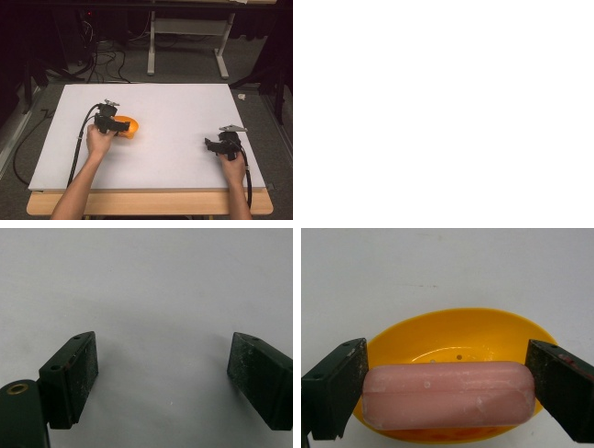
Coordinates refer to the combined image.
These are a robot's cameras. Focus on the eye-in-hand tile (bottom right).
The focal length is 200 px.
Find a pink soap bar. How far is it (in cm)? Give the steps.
Position in the image: (448, 395)
Edge pixels: (447, 362), (449, 427)
Span in the image = sqrt((449 - 447)**2 + (427 - 362)**2) = 65 px
True span ~ 2.4 cm
Distance from the camera = focal length * true span / span in the image = 200 * 2.4 / 65 = 7.4 cm
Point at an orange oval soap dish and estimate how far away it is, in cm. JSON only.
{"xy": [461, 331], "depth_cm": 13.3}
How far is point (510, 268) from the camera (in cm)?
21.8
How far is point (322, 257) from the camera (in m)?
0.21
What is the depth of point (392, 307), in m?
0.19
